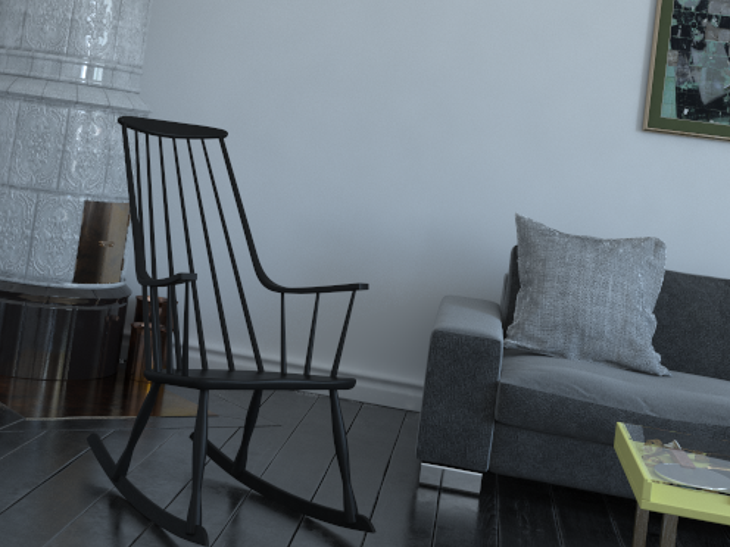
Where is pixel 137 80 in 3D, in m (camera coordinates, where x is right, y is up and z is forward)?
(-0.89, 0.75, 5.00)

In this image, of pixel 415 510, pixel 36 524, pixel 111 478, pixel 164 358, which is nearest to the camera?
pixel 36 524

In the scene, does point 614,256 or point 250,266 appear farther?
point 250,266

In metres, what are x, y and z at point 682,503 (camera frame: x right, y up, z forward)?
(0.67, -0.47, 2.96)

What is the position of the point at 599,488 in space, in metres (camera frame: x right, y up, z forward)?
(0.69, -0.63, 4.15)

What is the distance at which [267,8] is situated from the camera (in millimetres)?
5265

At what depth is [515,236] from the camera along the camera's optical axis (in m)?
5.25

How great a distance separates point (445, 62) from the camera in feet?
17.1

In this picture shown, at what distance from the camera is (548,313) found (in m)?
4.56

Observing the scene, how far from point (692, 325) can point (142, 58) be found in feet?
7.45

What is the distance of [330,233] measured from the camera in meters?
5.32

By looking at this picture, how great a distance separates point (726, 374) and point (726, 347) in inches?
3.5

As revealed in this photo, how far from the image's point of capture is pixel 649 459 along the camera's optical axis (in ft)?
33.9

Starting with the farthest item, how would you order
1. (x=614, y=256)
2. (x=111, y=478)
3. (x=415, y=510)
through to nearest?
(x=614, y=256)
(x=415, y=510)
(x=111, y=478)

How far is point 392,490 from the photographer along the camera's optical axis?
4.10m

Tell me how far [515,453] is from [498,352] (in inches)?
12.0

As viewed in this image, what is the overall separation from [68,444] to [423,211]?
73.4 inches

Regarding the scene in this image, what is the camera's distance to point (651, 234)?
205 inches

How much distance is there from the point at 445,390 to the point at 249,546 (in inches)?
39.7

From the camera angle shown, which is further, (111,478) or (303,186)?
(303,186)

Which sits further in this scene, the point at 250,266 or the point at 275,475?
the point at 250,266

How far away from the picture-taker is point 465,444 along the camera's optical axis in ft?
13.7

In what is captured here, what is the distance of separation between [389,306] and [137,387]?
1059 millimetres
